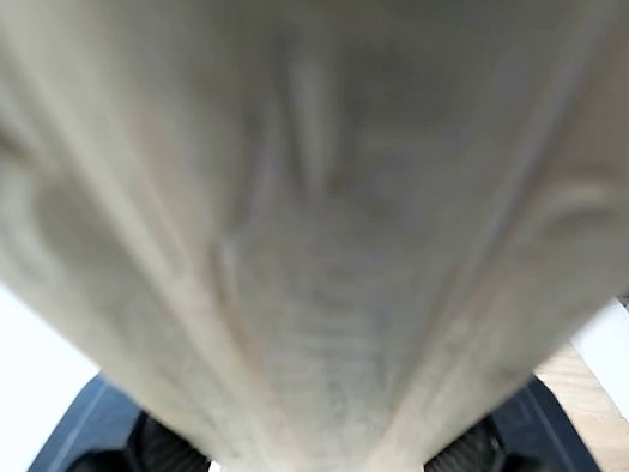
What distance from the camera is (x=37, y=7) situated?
35mm

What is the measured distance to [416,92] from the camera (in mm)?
34

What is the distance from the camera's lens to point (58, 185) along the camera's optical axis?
0.04 meters

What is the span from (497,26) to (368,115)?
0.043 feet

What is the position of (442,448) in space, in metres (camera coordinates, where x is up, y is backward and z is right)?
(-0.037, -0.062, 0.023)

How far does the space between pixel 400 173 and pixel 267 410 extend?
40mm

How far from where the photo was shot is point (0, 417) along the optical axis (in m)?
0.23

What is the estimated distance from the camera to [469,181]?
1.48 inches

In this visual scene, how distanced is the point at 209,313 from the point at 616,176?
0.05 metres

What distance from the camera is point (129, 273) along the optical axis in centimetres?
4.4

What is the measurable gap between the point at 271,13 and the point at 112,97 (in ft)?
0.06

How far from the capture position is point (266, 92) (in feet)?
0.12

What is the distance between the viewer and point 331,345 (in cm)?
4.6

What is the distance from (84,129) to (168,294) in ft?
0.06

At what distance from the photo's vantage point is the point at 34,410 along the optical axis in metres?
0.23

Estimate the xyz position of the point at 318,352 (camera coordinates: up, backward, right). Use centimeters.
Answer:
(-1.5, -4.7, 0.0)

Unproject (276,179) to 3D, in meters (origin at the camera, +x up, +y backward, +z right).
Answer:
(0.006, -0.038, -0.004)

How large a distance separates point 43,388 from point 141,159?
0.926 ft
